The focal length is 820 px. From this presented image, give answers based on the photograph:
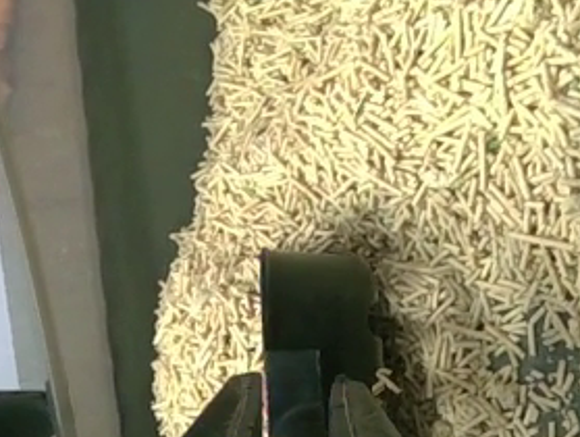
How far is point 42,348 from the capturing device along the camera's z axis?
0.806ft

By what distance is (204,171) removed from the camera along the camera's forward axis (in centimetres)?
27.6

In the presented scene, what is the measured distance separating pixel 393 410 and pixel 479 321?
0.042 m

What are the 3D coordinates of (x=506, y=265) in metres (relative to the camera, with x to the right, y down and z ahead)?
(0.046, 0.010, 0.174)

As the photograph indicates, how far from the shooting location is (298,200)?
0.789ft

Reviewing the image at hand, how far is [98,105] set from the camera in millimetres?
269

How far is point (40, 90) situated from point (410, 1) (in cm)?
11.4

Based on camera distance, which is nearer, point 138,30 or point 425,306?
point 425,306

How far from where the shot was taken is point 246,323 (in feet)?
0.821

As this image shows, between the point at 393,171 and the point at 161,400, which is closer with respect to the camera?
the point at 393,171

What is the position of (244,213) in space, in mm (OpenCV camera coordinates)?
(-14, -1, 258)

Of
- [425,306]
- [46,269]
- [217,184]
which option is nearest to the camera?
[425,306]

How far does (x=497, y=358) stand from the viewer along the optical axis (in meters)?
0.178

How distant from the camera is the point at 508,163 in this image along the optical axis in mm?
173

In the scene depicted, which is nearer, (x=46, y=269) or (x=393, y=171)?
(x=393, y=171)

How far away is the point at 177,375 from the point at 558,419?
0.137 metres

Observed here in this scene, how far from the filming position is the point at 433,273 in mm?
194

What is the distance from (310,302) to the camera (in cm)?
17.8

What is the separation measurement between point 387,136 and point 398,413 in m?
0.071

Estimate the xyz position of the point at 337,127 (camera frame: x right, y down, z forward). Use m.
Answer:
(0.013, -0.024, 0.228)

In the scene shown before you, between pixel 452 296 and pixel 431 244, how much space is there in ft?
0.045

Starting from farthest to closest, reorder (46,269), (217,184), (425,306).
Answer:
(217,184) > (46,269) > (425,306)
